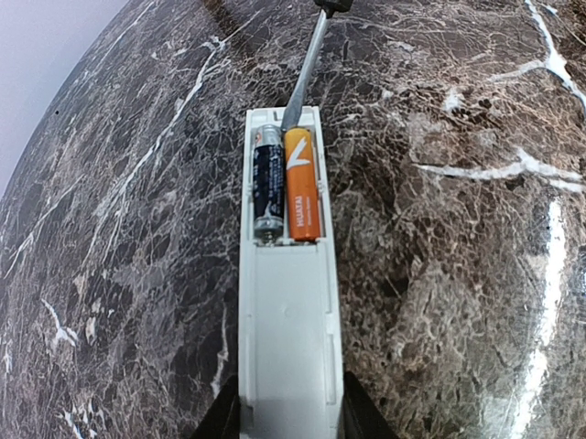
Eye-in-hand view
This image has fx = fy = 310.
[INFO] Euclidean distance pixel <250, 319> to pixel <330, 371> (millimetres): 27
[INFO] depth of pixel <250, 319> (millimetres): 86
[INFO] measured distance pixel <320, 213> to pixel <537, 380> (millimetres): 94
[INFO] measured depth of pixel <320, 213> (millimetres): 101
[INFO] real distance pixel <452, 74> to pixel <434, 342> (millimetres): 118
[INFO] nearest pick (pixel <452, 74>, pixel <434, 342>): pixel <434, 342>
